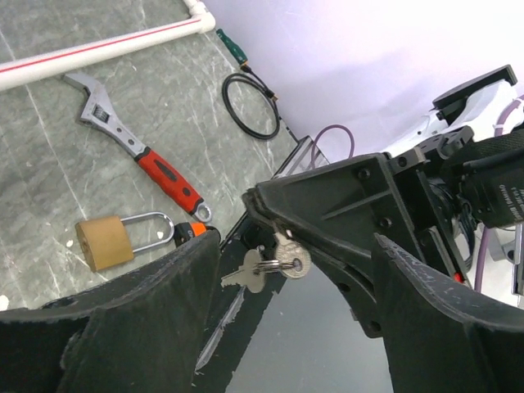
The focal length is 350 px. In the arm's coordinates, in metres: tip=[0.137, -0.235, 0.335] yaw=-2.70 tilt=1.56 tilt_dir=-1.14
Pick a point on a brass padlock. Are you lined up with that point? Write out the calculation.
Brass padlock: pixel (106, 241)
Going straight down, the gripper lands at: (33, 359)
Error right in the picture ≈ 0.013 m
Error up in the picture ≈ 0.122 m
Picture right, in the arm's axes = (cos(yaw), sin(yaw)) = (cos(-2.70), sin(-2.70)) = (-0.904, -0.427)
Picture up, in the arm's axes = (-sin(yaw), cos(yaw)) = (0.427, -0.904)
Move = error right × picture right + error up × picture up = 0.013 × (-0.904, -0.427) + 0.122 × (0.427, -0.904) = (0.040, -0.116) m
Goal = tip + move = (0.137, -0.235) + (0.040, -0.116) = (0.177, -0.351) m
Length of the move = √(0.040² + (-0.116)²) = 0.123 m
Lined up (within 0.02 m)? 0.123 ≥ 0.02, so no
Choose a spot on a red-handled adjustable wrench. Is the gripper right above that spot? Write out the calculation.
Red-handled adjustable wrench: pixel (138, 156)
Going straight down, the gripper lands at: (33, 359)
Error right in the picture ≈ 0.010 m
Error up in the picture ≈ 0.251 m
Picture right, in the arm's axes = (cos(yaw), sin(yaw)) = (cos(-2.70), sin(-2.70)) = (-0.904, -0.427)
Picture up, in the arm's axes = (-sin(yaw), cos(yaw)) = (0.427, -0.904)
Move = error right × picture right + error up × picture up = 0.010 × (-0.904, -0.427) + 0.251 × (0.427, -0.904) = (0.098, -0.231) m
Goal = tip + move = (0.137, -0.235) + (0.098, -0.231) = (0.235, -0.466) m
Length of the move = √(0.098² + (-0.231)²) = 0.251 m
Lined up (within 0.02 m)? 0.251 ≥ 0.02, so no
